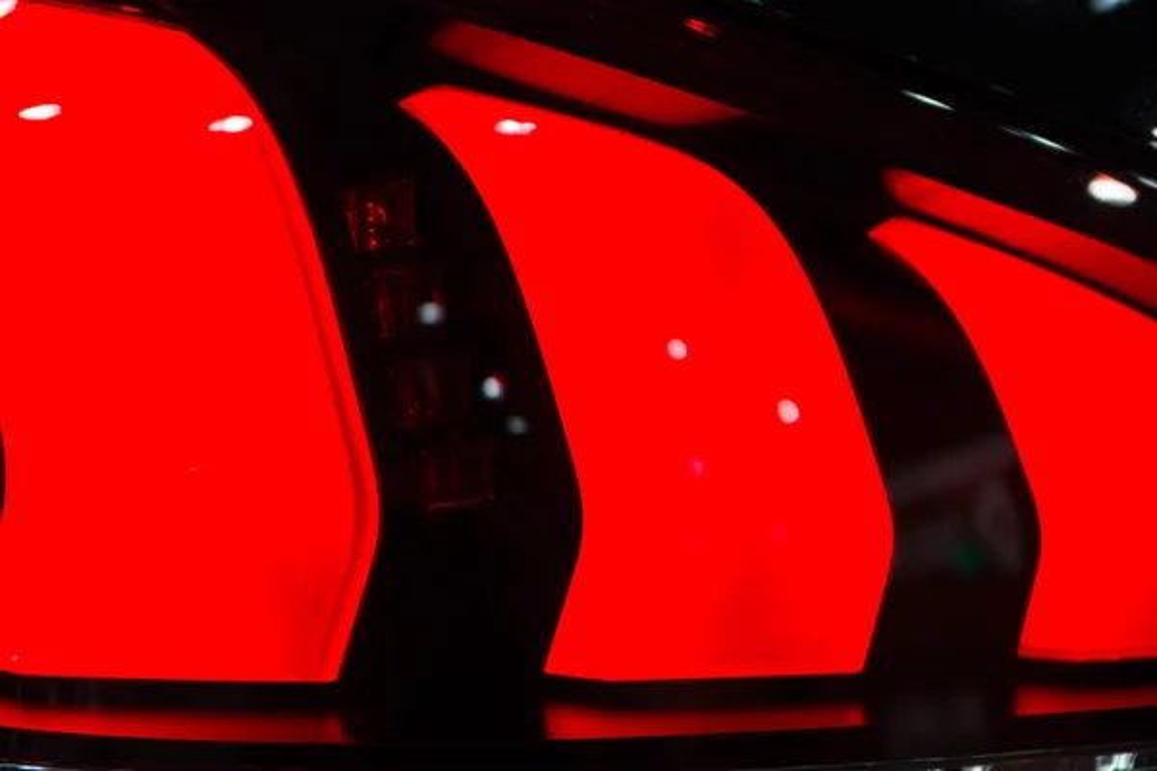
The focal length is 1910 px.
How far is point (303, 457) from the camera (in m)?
0.376
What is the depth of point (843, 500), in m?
0.388
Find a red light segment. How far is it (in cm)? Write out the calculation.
Location: (681, 405)
Opposite edges: (560, 116), (791, 671)
Apparent size = sqrt((791 - 560)**2 + (671 - 116)**2) = 601 px
True size ~ 12.0 cm
Depth = focal length * true size / apparent size = 1910 * 12.0 / 601 = 38.1 cm
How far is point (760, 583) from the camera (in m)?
0.381
